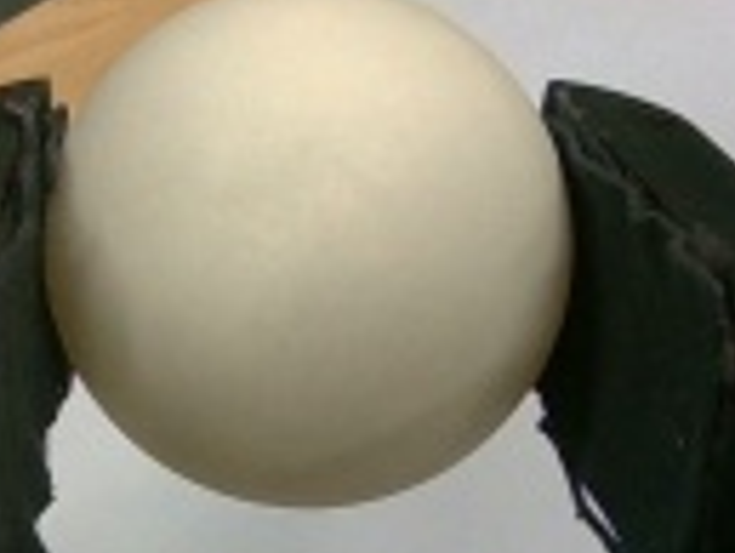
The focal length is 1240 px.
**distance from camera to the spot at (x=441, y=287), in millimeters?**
About 88 millimeters.

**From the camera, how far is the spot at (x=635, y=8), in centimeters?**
It's roughly 41.2 centimeters from the lens.

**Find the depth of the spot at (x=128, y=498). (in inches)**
I'd say 12.4 inches.

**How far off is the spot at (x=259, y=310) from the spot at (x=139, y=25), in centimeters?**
Around 39.2 centimeters, point to point.

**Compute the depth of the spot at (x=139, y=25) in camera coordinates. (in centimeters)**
It's roughly 45.6 centimeters from the lens.

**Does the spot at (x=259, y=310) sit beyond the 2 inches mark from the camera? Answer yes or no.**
Yes.

